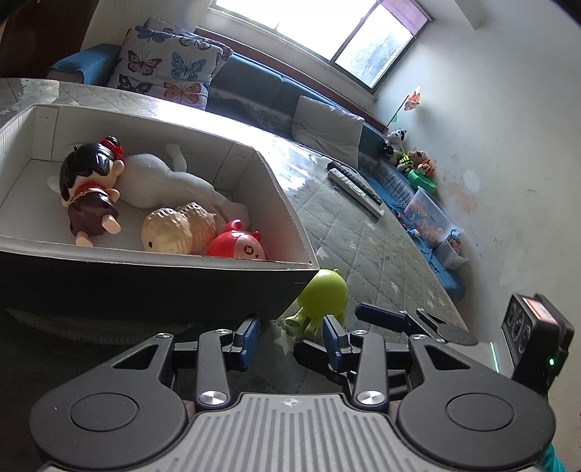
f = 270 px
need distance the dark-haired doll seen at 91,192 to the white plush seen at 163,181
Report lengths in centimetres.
7.2 cm
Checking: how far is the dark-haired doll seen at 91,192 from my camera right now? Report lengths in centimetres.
15.3 cm
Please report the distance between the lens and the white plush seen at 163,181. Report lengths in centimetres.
21.4 cm
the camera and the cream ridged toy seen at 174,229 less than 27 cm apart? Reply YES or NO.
YES
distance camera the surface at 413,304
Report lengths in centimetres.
40.4 cm
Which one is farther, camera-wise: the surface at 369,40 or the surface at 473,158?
the surface at 369,40
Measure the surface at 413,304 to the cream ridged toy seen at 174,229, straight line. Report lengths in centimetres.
37.2 cm
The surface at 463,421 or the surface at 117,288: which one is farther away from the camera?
the surface at 117,288
